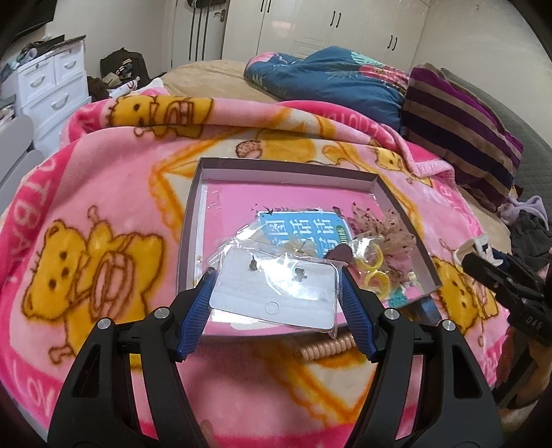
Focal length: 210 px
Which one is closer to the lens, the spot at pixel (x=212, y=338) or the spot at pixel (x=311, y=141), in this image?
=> spot at pixel (x=212, y=338)
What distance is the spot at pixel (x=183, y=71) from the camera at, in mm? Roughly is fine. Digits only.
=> 828
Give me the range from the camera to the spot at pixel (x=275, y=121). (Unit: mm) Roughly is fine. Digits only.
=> 394
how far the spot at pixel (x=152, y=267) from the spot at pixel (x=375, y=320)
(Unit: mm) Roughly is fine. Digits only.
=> 213
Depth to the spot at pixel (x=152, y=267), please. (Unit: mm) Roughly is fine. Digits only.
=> 196
